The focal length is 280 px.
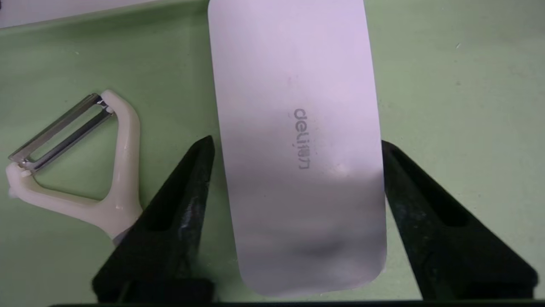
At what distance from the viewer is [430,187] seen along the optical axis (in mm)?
88

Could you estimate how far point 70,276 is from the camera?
13.6 centimetres

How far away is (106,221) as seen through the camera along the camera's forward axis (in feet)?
0.408

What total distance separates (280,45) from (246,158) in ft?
0.143

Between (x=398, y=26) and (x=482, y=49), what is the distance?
0.143 ft

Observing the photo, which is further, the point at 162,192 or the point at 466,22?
the point at 466,22

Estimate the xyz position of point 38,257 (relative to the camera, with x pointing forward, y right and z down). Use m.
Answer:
(0.136, -0.117, 0.051)

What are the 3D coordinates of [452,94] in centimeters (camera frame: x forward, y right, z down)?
(13.6, 9.0, -3.0)

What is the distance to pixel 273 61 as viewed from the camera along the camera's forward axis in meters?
0.102

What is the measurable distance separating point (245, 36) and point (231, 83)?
0.72 inches

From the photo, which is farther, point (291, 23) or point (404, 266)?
point (404, 266)

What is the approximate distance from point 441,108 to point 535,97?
0.048 m

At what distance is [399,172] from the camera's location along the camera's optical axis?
0.320ft

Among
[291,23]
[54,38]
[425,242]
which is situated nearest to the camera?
[425,242]

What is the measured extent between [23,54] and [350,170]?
0.162 m

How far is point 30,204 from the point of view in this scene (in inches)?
5.30

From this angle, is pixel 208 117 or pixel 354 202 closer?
pixel 354 202

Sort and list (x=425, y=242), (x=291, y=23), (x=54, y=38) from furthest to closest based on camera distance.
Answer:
(x=54, y=38) → (x=291, y=23) → (x=425, y=242)

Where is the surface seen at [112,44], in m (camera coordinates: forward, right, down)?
(0.132, -0.078, -0.054)

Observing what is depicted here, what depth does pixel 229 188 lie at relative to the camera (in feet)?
0.341

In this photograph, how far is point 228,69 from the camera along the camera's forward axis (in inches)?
4.05

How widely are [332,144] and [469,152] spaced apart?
85mm

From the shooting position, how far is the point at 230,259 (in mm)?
137
